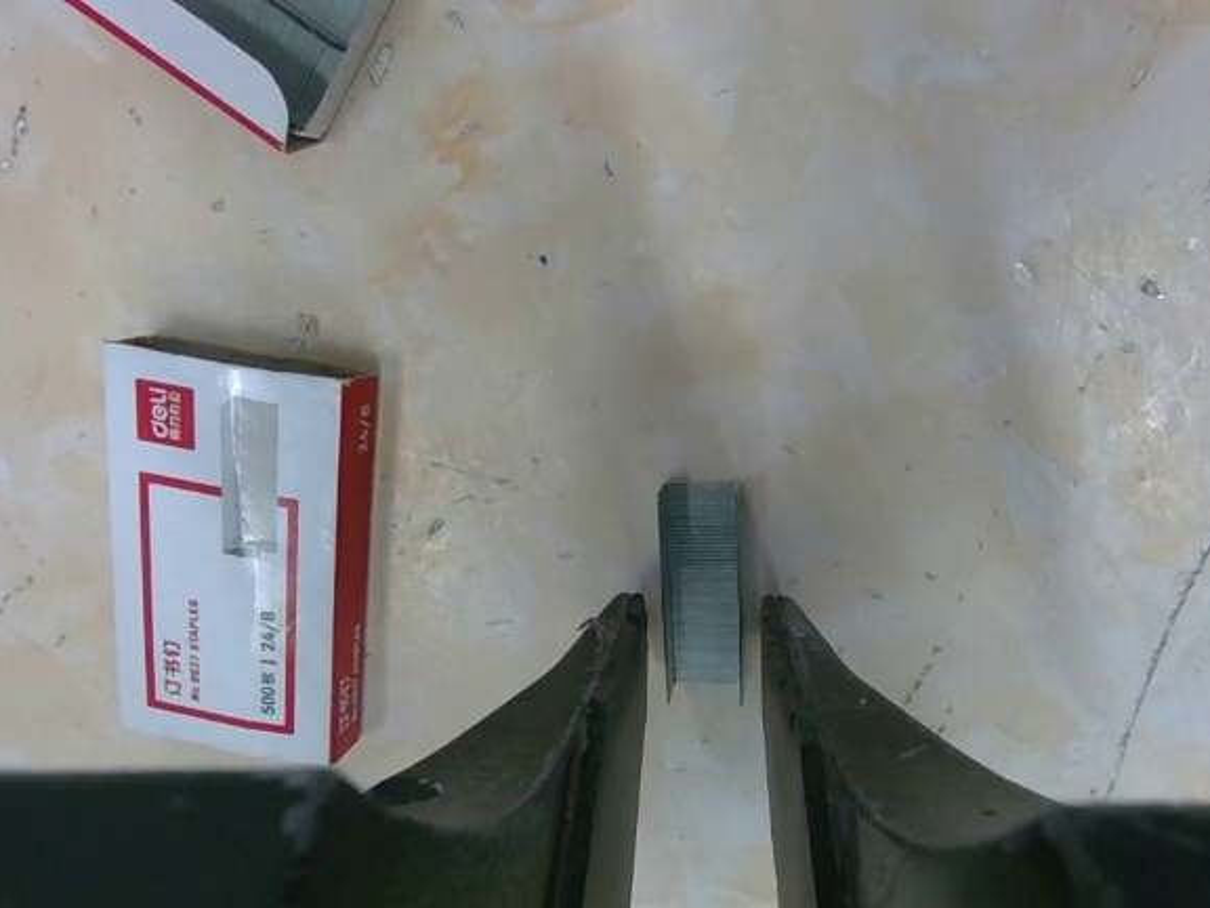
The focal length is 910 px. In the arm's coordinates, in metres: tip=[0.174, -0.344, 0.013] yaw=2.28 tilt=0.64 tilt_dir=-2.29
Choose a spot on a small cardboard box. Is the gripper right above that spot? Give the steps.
Small cardboard box: pixel (238, 429)
Where the gripper would land: (701, 621)
Error right in the picture ≈ -0.072 m
Error up in the picture ≈ 0.031 m
Picture right, in the arm's axes = (cos(yaw), sin(yaw)) = (cos(2.28), sin(2.28)) = (-0.651, 0.759)
Picture up, in the arm's axes = (-sin(yaw), cos(yaw)) = (-0.759, -0.651)
Move = error right × picture right + error up × picture up = -0.072 × (-0.651, 0.759) + 0.031 × (-0.759, -0.651) = (0.023, -0.075) m
Goal = tip + move = (0.174, -0.344) + (0.023, -0.075) = (0.197, -0.419) m
Distance to move = √(0.023² + (-0.075)²) = 0.078 m
Lined up (within 0.02 m)? 0.078 ≥ 0.02, so no
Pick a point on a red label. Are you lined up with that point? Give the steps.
Red label: pixel (164, 400)
Where the gripper would land: (701, 621)
Error right in the picture ≈ -0.083 m
Error up in the picture ≈ 0.036 m
Picture right, in the arm's axes = (cos(yaw), sin(yaw)) = (cos(2.28), sin(2.28)) = (-0.651, 0.759)
Picture up, in the arm's axes = (-sin(yaw), cos(yaw)) = (-0.759, -0.651)
Move = error right × picture right + error up × picture up = -0.083 × (-0.651, 0.759) + 0.036 × (-0.759, -0.651) = (0.027, -0.086) m
Goal = tip + move = (0.174, -0.344) + (0.027, -0.086) = (0.201, -0.430) m
Distance to move = √(0.027² + (-0.086)²) = 0.090 m
Lined up (within 0.02 m)? 0.090 ≥ 0.02, so no
